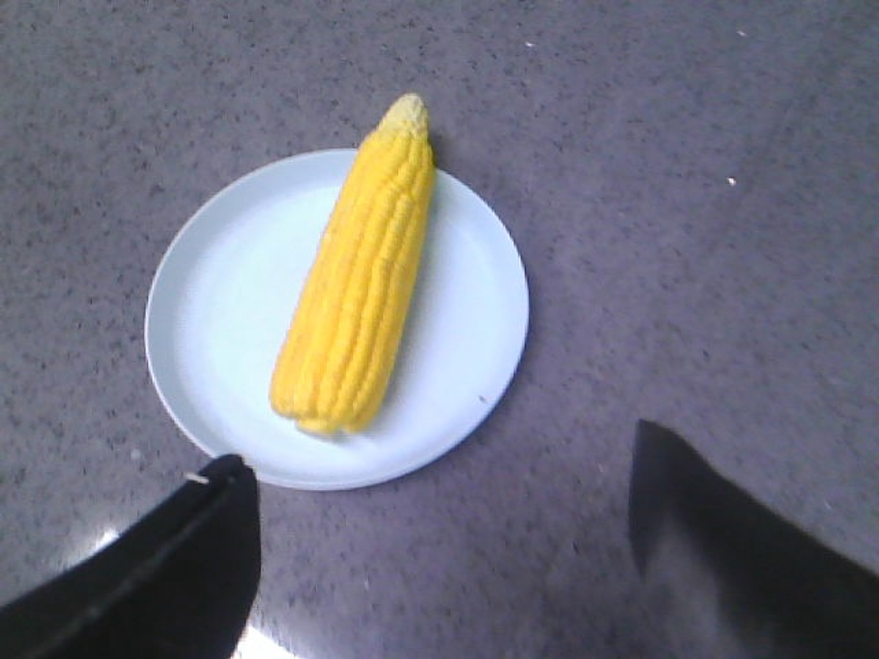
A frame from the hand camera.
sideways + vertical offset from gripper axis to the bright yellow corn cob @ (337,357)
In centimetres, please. Left 4.6 cm, then down 4.8 cm.
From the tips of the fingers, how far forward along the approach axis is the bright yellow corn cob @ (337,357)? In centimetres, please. 16.6 cm.
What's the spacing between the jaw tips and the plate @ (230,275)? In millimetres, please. 268 mm.
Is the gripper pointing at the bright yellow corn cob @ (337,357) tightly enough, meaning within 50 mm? No.
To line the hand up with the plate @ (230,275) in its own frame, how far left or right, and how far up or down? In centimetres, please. Left 11.2 cm, then down 3.5 cm.
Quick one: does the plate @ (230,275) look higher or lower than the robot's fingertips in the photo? Higher.
